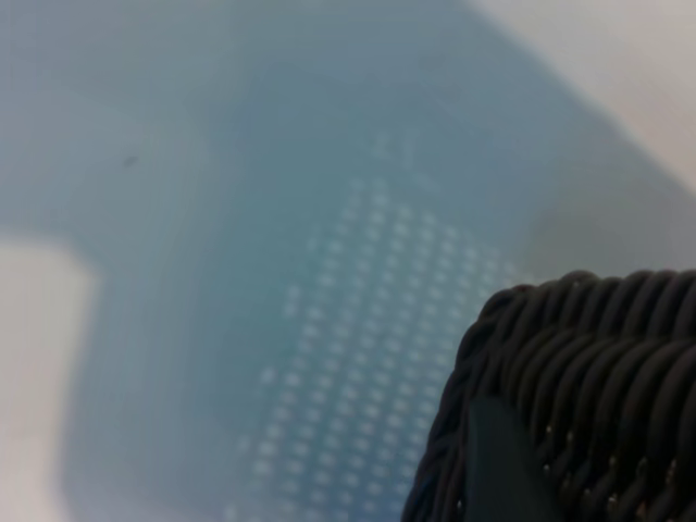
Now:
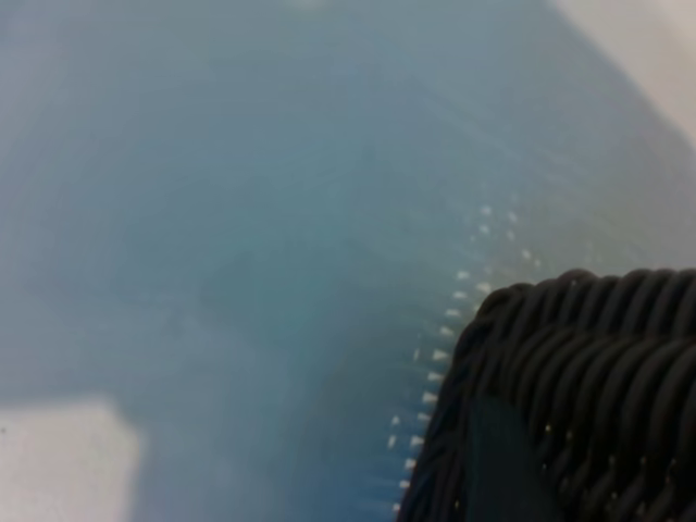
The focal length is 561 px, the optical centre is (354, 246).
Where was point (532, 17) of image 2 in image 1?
out of view
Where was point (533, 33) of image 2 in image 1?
out of view
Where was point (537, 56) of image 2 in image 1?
out of view
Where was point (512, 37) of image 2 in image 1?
out of view
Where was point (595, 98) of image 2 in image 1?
out of view
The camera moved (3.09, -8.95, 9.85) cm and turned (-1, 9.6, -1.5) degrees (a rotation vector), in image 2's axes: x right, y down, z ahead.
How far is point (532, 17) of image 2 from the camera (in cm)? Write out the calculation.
Same point in image 1: out of view, so can't triangulate
Depth ≈ 15.6 cm
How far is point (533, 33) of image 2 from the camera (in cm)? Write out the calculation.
Same point in image 1: out of view, so can't triangulate
Depth ≈ 15.7 cm
